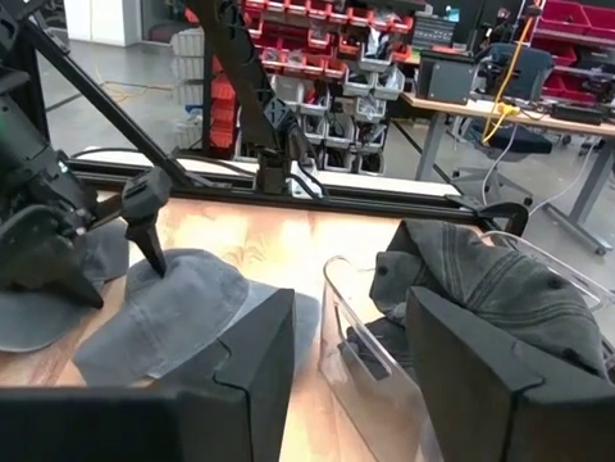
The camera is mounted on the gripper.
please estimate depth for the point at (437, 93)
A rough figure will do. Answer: 2.1 meters
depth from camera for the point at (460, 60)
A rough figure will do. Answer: 2.0 meters
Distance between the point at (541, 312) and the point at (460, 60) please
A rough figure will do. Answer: 2.1 meters
